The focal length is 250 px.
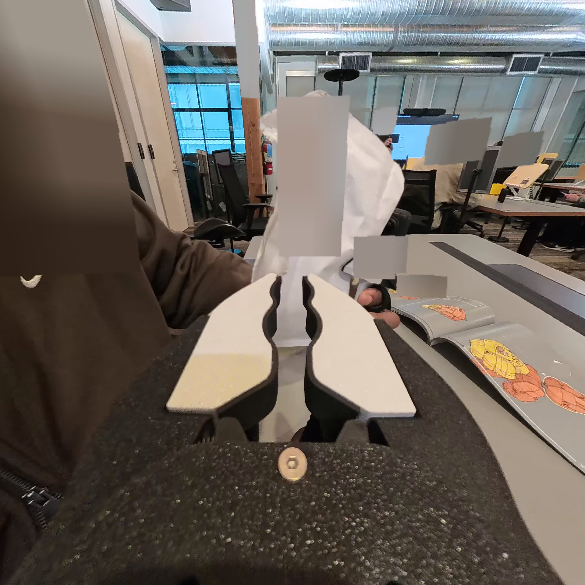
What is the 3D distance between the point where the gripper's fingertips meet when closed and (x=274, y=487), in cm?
10.8

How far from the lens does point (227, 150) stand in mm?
2660

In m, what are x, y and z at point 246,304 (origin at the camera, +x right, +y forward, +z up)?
(-0.019, 0.102, -0.005)

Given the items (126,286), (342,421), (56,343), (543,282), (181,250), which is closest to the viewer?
(342,421)

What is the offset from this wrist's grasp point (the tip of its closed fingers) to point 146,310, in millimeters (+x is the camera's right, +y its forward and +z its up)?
(-176, 152, -30)

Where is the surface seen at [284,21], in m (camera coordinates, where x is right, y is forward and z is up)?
(-0.126, 3.700, 4.086)

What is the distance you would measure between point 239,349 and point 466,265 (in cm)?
70.3

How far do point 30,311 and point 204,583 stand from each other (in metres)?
0.258

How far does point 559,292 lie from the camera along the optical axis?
19.27 inches

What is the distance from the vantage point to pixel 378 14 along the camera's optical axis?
354.6 cm

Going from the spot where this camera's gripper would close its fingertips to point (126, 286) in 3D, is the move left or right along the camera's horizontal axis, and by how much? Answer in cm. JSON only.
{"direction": "left", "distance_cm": 18.9}

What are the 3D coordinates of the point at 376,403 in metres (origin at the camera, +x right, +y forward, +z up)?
(0.023, 0.066, -0.030)

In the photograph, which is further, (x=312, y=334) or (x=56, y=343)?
(x=56, y=343)

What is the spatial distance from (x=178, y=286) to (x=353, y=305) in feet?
1.097

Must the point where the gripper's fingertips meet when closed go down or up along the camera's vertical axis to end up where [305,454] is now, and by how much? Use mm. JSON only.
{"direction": "down", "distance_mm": 42}

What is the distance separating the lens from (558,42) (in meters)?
4.008

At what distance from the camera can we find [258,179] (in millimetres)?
2886

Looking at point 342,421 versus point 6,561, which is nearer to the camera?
point 342,421

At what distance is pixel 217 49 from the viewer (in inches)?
150.65

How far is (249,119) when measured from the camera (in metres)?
2.621

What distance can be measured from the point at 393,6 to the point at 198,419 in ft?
17.858

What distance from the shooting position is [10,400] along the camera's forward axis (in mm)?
170

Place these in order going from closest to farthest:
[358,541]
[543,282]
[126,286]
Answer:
[358,541], [126,286], [543,282]

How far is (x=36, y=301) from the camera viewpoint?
20.6 centimetres

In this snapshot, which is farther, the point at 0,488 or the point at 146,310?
the point at 146,310

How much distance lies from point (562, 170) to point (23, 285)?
7272mm

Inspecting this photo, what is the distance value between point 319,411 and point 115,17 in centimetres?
391.8
